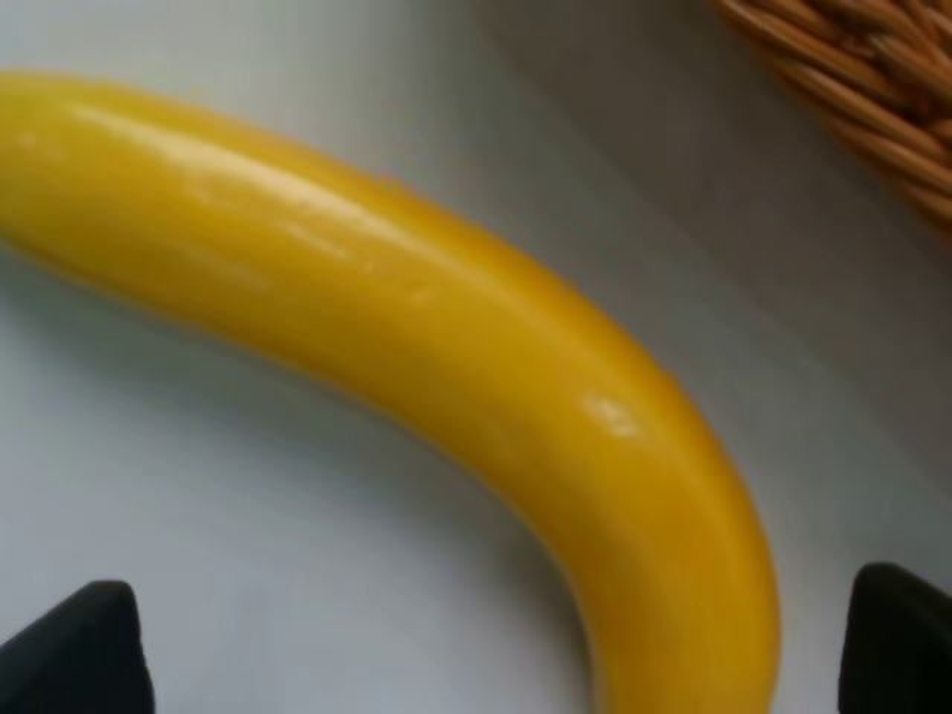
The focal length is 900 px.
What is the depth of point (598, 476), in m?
0.165
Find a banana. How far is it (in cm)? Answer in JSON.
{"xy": [446, 341], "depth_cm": 16.1}
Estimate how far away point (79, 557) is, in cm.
19.7
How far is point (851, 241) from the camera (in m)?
0.206
